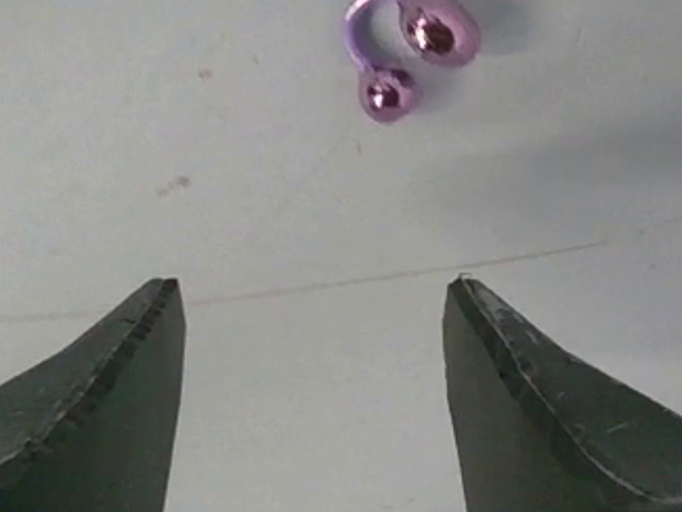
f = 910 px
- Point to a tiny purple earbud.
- <443, 28>
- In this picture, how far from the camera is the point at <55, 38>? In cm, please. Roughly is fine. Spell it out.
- eighteen centimetres
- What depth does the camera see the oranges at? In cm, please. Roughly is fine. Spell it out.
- not in the image
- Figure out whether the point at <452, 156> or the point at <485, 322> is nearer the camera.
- the point at <485, 322>
